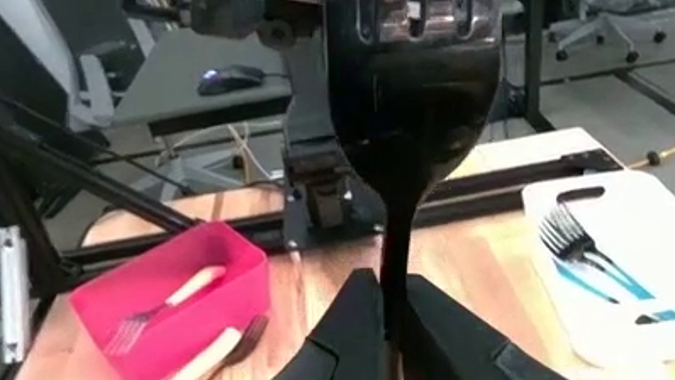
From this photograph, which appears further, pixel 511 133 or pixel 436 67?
pixel 511 133

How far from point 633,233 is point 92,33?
6.791 feet

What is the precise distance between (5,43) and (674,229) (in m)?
3.27

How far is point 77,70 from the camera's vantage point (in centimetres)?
223.4

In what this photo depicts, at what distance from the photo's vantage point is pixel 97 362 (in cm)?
58.6

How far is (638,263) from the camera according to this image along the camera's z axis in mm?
538

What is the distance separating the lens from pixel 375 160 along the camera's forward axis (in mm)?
96

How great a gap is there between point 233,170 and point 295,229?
2111 millimetres

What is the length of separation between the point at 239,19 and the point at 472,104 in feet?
0.73

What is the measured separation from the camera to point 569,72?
10.620ft

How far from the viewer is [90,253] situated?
28.80 inches

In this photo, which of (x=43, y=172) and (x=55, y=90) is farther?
(x=55, y=90)

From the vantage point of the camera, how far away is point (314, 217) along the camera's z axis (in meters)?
0.70

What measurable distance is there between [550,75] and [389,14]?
135.88 inches

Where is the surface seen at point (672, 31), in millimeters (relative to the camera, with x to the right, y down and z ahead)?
(2220, -1050, 3572)

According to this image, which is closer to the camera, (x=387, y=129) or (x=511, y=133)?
(x=387, y=129)

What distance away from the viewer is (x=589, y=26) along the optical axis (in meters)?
3.38

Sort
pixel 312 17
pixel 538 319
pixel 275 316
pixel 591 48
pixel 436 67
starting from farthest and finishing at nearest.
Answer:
pixel 591 48 → pixel 275 316 → pixel 538 319 → pixel 312 17 → pixel 436 67

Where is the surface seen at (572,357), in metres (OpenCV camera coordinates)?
(0.216, 0.153, 0.493)

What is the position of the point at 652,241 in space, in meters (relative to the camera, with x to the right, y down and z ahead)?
(0.313, 0.051, 0.535)

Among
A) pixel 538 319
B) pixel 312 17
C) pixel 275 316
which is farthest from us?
pixel 275 316

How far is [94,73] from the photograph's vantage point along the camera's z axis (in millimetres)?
2158

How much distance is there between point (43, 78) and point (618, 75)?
128.35 inches
